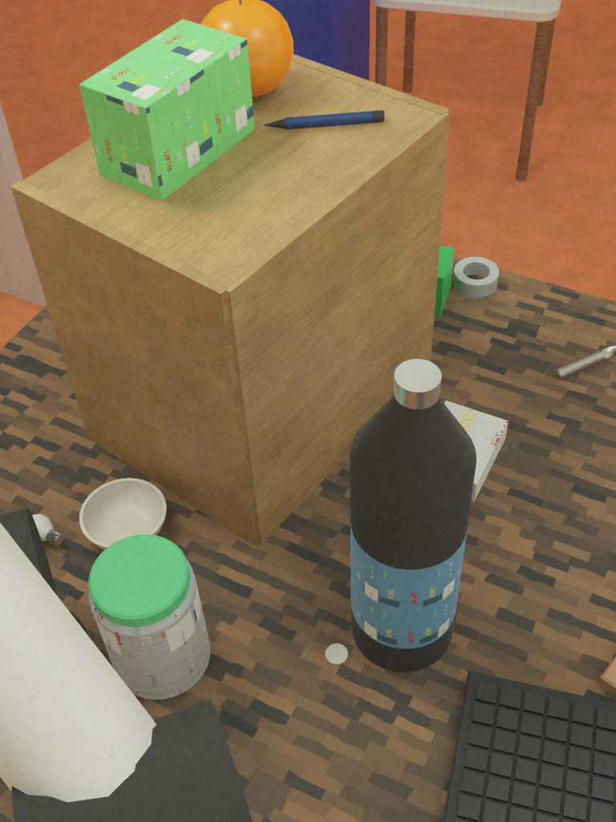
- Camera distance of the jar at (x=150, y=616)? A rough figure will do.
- about 722mm
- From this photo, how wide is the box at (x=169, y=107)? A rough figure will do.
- about 102mm
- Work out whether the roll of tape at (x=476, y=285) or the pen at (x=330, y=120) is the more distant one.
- the roll of tape
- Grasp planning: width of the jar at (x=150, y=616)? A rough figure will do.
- about 79mm
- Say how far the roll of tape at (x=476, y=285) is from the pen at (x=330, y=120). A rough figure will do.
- about 364mm
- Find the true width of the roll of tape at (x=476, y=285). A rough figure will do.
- about 51mm
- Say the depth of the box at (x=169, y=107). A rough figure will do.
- about 729mm
